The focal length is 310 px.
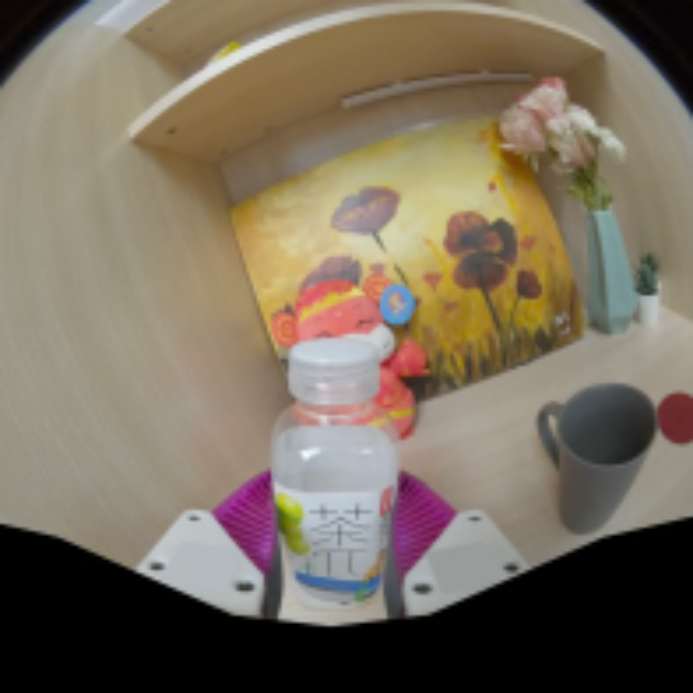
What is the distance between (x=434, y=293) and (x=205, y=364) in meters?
0.32

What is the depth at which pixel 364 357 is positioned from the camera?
0.11m

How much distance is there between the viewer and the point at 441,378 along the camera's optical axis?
44.3cm

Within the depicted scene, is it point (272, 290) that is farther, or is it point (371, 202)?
point (272, 290)

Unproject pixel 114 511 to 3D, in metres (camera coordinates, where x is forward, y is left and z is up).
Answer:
(0.139, 0.157, -0.114)

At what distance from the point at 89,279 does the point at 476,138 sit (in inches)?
21.34

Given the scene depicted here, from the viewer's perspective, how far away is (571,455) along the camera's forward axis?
141mm

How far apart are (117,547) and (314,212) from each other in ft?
1.56

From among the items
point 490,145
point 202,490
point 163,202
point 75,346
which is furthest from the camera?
point 490,145

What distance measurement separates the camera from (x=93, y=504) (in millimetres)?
124

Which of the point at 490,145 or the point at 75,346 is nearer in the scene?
the point at 75,346

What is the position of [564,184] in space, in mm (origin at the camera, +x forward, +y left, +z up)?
(390, -406, 295)

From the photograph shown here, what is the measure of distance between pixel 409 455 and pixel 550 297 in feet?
1.06

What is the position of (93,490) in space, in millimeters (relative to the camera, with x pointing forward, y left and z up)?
(130, 165, -96)

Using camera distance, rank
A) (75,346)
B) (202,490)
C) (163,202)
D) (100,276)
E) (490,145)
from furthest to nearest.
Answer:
(490,145)
(163,202)
(202,490)
(100,276)
(75,346)

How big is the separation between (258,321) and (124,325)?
0.862 ft

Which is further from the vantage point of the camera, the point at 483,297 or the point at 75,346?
the point at 483,297

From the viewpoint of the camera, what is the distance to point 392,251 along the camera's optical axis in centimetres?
42.8

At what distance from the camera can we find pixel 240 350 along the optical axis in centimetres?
38.9

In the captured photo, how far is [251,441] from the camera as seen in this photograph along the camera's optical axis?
0.34 metres

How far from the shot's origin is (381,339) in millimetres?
364

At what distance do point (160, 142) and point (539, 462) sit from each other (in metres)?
0.60

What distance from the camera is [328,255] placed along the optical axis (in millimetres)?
444
